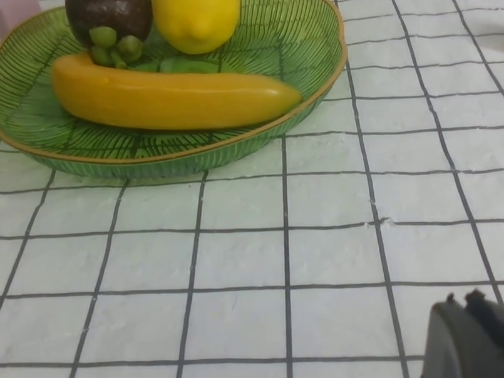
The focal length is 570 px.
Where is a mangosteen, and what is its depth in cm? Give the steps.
Position in the image: (109, 3)
Edge pixels: (68, 19), (152, 19)
Span in pixels = 152 - 68 = 84 px
Real span: about 6.2 cm
Distance = focal length * real span / span in pixels = 570 * 6.2 / 84 = 42.1 cm
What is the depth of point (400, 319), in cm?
25.4
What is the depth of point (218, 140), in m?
0.361
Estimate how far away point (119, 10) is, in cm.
41.1
